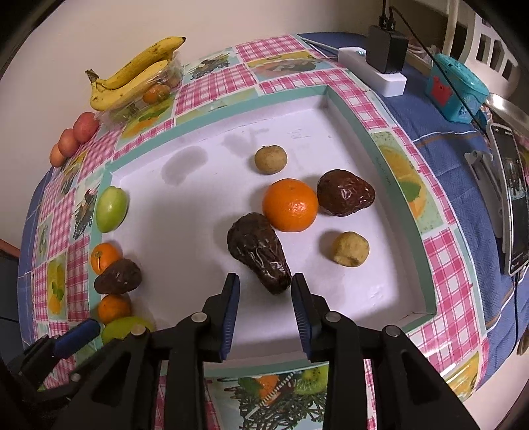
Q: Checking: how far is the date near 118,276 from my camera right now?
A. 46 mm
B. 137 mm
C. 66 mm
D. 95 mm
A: B
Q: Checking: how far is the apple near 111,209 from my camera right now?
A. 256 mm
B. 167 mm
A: B
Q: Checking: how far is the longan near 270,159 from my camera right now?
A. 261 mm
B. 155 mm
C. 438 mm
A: B
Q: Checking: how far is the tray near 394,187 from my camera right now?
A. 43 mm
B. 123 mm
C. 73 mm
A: B
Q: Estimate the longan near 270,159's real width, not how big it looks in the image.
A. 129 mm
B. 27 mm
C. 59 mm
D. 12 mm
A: B
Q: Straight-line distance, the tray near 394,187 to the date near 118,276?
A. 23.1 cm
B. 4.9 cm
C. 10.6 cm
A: A
